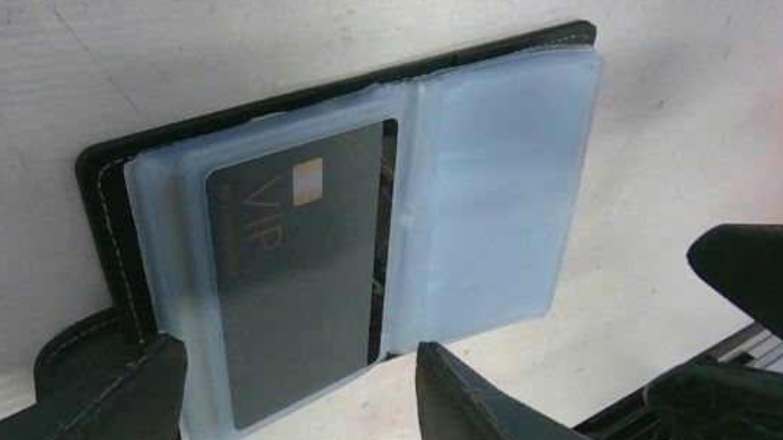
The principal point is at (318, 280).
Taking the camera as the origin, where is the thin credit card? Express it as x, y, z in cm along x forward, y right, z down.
(15.2, -0.5, -1.9)
